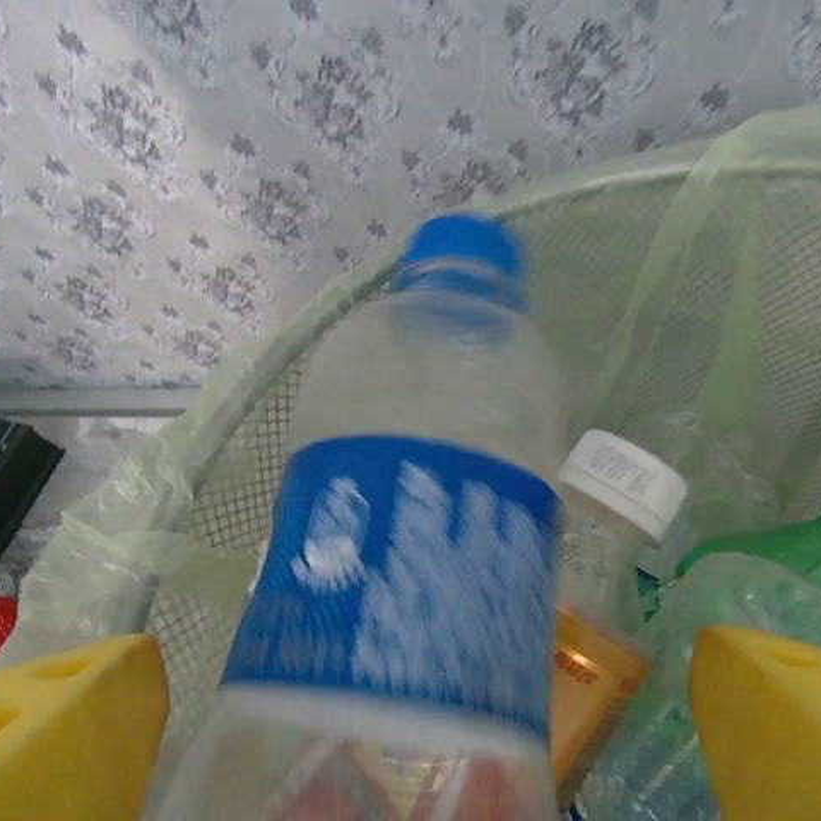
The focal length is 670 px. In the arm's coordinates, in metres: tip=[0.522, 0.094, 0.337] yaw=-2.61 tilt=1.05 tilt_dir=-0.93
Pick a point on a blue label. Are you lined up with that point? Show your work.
Blue label: at (406, 589)
Spot straight below the gripper: (428, 664)
Error right in the image: about -0.002 m
Error up in the image: about 0.008 m
Image right, in the arm's axes = (cos(yaw), sin(yaw)) = (cos(-2.61), sin(-2.61)) = (-0.862, -0.507)
Image up, in the arm's axes = (-sin(yaw), cos(yaw)) = (0.507, -0.862)
Move = error right * image right + error up * image up = -0.002 * (-0.862, -0.507) + 0.008 * (0.507, -0.862) = (0.006, -0.006) m
Target = tip + move = (0.522, 0.094) + (0.006, -0.006) = (0.528, 0.088) m
Distance to move = sqrt(0.006^2 + (-0.006)^2) = 0.008 m
Lined up (within 0.02 m)? 0.008 < 0.02, so yes
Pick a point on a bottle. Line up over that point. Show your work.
Bottle: at (387, 679)
Spot straight below the gripper: (428, 664)
Error right in the image: about -0.004 m
Error up in the image: about -0.003 m
Image right, in the arm's axes = (cos(yaw), sin(yaw)) = (cos(-2.61), sin(-2.61)) = (-0.862, -0.507)
Image up, in the arm's axes = (-sin(yaw), cos(yaw)) = (0.507, -0.862)
Move = error right * image right + error up * image up = -0.004 * (-0.862, -0.507) + (-0.003) * (0.507, -0.862) = (0.002, 0.005) m
Target = tip + move = (0.522, 0.094) + (0.002, 0.005) = (0.524, 0.099) m
Distance to move = sqrt(0.002^2 + 0.005^2) = 0.005 m
Lined up before moving (within 0.02 m)? 0.005 < 0.02, so yes
